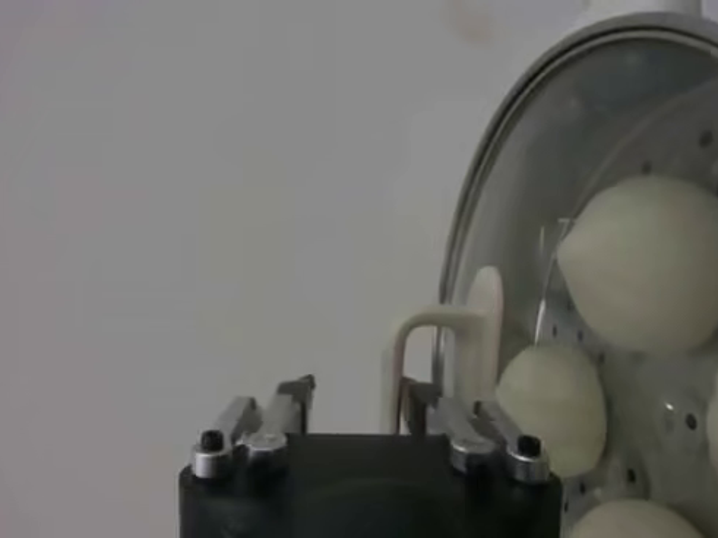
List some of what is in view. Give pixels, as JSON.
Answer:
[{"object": "cream bar handle", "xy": [448, 339]}]

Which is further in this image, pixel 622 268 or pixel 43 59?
pixel 43 59

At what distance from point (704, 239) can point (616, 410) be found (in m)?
0.11

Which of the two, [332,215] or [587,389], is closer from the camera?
[587,389]

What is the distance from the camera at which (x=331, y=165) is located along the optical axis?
519 millimetres

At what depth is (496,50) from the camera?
1.756 feet

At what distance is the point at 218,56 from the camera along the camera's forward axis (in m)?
0.50

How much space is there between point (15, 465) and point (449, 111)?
60.4 centimetres

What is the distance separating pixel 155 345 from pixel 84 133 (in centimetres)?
23.5

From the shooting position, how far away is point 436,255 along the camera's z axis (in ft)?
1.75

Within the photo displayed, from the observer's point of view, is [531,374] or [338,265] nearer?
[531,374]

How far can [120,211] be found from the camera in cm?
49.5

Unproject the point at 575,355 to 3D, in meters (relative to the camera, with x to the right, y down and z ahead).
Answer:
(0.129, 0.052, 0.291)

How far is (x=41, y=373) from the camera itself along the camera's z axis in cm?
49.5

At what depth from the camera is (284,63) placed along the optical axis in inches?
20.03

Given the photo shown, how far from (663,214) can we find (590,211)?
3.3cm

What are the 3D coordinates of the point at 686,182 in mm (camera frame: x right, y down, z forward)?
(144, -38, 217)

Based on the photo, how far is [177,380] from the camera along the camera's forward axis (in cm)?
50.9
